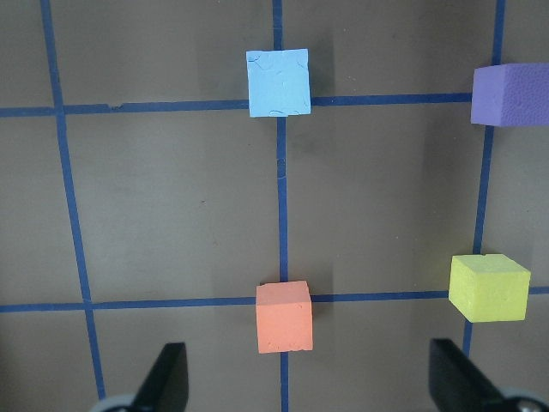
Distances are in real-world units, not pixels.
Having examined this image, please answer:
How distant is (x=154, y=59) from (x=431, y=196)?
1.136 ft

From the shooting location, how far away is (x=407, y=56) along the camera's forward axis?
1.409 ft

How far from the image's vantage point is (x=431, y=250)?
478mm

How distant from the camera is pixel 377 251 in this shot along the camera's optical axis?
47.7 cm

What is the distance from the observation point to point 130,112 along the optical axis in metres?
0.438

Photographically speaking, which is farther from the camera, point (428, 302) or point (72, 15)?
point (428, 302)

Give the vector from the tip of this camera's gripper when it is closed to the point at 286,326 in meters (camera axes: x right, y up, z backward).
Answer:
(-0.001, -0.071, -0.269)

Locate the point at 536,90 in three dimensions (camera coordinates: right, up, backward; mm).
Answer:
(248, 111, -377)

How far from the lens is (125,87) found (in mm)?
433

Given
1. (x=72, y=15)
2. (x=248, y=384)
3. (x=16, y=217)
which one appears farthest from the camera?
(x=248, y=384)

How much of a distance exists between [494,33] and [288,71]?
0.235 meters

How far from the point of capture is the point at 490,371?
51.4cm

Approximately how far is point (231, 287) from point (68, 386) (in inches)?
9.81

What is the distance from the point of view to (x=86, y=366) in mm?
502

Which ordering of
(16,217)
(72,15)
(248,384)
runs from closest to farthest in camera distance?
(72,15) → (16,217) → (248,384)

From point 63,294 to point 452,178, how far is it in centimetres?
48.2

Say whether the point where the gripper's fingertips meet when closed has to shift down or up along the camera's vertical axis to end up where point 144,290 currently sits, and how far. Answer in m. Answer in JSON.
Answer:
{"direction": "down", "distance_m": 0.043}

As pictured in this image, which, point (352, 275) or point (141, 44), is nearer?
point (141, 44)

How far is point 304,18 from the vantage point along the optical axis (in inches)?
16.57

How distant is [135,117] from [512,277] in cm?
44.2

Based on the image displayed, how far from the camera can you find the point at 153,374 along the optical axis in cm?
12.3

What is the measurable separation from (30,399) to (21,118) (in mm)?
353

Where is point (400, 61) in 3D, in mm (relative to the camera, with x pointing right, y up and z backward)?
(135, 158, -431)

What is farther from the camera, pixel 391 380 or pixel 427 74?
pixel 391 380

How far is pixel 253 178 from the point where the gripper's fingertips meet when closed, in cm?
31.2

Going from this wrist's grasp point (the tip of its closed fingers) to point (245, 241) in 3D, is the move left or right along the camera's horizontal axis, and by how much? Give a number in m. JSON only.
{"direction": "left", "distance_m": 0.048}

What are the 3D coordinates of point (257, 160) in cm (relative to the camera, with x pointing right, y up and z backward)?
(-2.0, 5.4, -45.2)
